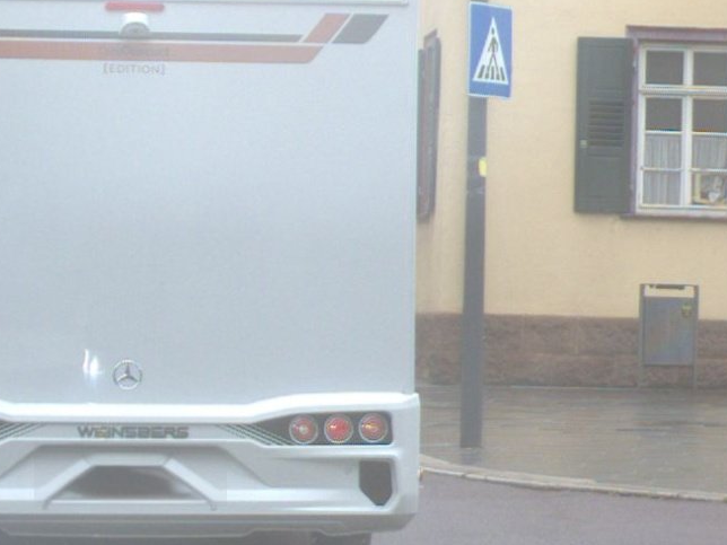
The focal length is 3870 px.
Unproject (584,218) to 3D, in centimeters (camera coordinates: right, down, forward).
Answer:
(195, -48, 3408)

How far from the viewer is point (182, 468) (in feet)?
47.5

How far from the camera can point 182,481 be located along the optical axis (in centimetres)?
1448

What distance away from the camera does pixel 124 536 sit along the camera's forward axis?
14.5 meters

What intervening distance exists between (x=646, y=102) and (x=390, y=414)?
1979cm

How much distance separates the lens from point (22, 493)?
1445cm

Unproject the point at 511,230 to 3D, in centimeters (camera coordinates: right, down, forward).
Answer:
(130, -36, 3393)

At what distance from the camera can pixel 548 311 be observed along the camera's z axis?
112 ft

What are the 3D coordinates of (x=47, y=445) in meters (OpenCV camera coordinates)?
(-1.17, 0.64, 14.45)

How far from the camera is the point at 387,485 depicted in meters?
14.6

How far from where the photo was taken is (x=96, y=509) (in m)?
14.5

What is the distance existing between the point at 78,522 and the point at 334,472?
3.19 ft

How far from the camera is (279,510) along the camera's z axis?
1452cm

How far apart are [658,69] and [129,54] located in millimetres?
19869

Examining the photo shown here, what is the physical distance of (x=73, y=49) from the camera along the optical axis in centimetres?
1454

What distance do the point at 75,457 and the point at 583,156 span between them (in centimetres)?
1993

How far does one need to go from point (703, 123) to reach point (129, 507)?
25.2m
